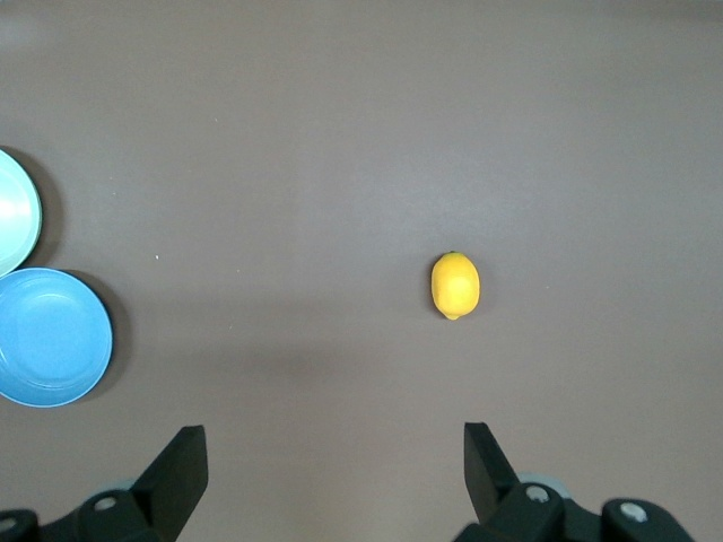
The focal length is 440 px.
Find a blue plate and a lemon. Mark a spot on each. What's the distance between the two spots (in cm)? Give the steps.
Blue plate: pixel (57, 333), depth ≈ 62.6 cm
Lemon: pixel (455, 277), depth ≈ 56.3 cm
Gap in the image plane ≈ 56.8 cm
Depth gap = 62.6 − 56.3 = 6.3 cm
Straight-line distance = √(gap in the image plane² + depth gap²) = √(56.8² + 6.3²) = 57.1 cm
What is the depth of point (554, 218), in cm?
61.5
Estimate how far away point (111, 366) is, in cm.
63.6
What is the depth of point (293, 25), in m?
0.600
